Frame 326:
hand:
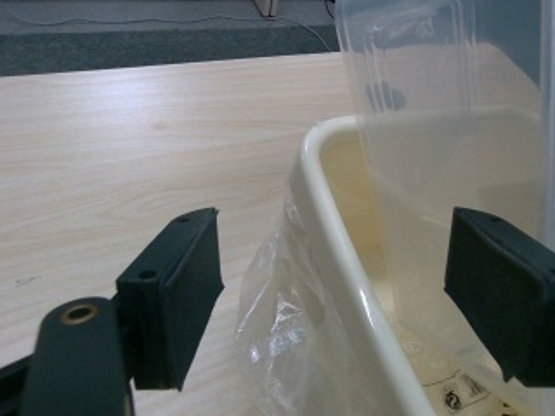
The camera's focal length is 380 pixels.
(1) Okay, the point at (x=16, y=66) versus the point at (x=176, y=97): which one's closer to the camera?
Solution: The point at (x=176, y=97)
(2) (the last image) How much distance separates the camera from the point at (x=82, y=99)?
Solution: 34.6 cm
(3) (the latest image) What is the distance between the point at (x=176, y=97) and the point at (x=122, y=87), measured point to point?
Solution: 4.9 cm
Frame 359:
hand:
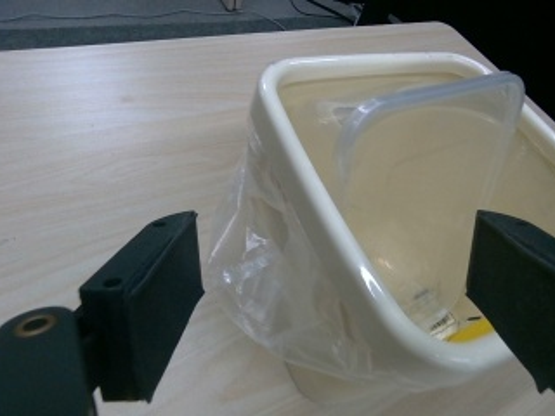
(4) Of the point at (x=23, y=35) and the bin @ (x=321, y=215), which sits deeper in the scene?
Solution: The point at (x=23, y=35)
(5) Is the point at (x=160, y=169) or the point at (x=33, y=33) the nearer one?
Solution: The point at (x=160, y=169)
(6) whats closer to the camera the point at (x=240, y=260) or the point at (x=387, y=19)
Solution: The point at (x=240, y=260)
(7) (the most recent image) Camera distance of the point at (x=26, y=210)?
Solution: 27.5 cm
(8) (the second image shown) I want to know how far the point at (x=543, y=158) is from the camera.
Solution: 19.6 cm
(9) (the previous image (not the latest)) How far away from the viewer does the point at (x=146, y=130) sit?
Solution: 33.8 cm
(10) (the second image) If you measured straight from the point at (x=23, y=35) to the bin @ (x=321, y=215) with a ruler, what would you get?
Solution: 167.0 cm
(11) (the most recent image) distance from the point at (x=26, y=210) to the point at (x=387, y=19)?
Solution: 161.3 cm
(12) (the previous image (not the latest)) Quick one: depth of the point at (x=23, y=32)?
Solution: 140.6 cm
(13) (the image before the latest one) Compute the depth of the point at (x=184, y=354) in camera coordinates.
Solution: 8.3 cm
